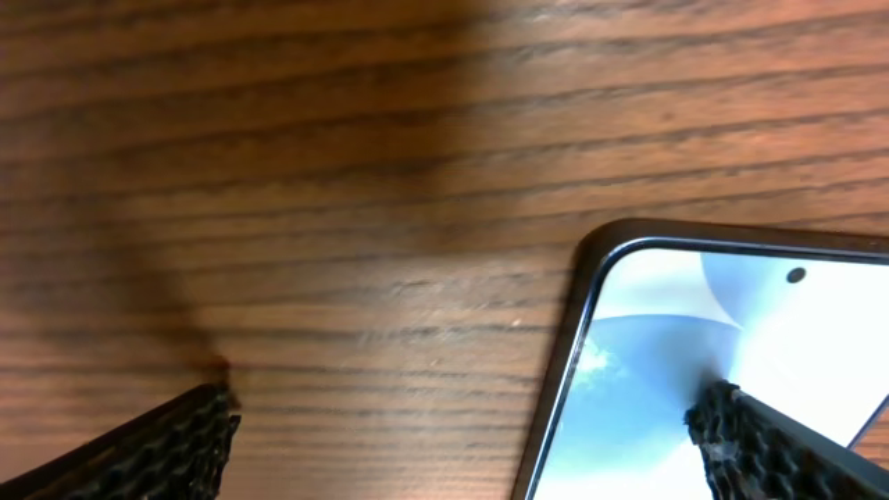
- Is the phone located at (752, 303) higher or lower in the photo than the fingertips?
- Higher
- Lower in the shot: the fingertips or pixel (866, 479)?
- Pixel (866, 479)
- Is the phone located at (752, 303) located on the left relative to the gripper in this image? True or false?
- False
